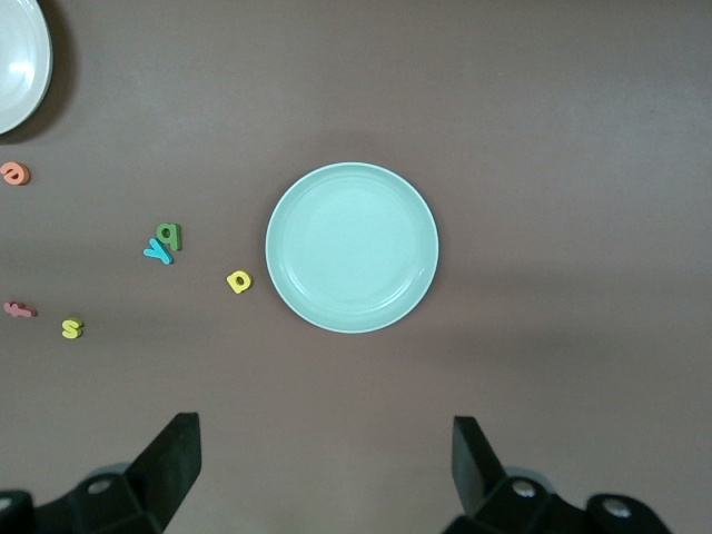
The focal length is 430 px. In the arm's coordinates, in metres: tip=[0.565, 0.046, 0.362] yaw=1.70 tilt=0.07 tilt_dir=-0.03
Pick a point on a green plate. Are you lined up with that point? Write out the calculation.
Green plate: at (352, 245)
Where the gripper would land: (349, 263)
Offset right in the image ≈ 0.003 m
Offset up in the image ≈ 0.022 m
Image right, in the arm's axes = (cos(yaw), sin(yaw)) = (cos(1.70), sin(1.70)) = (-0.129, 0.992)
Image up, in the arm's axes = (-sin(yaw), cos(yaw)) = (-0.992, -0.129)
Move = offset right · image right + offset up · image up = 0.003 · (-0.129, 0.992) + 0.022 · (-0.992, -0.129) = (-0.022, 0.000) m
New position = tip + move = (0.565, 0.046) + (-0.022, 0.000) = (0.543, 0.046) m
Distance to move = √((-0.022)² + 0.000²) = 0.022 m
Lined up (within 0.02 m)? 0.022 ≥ 0.02, so no
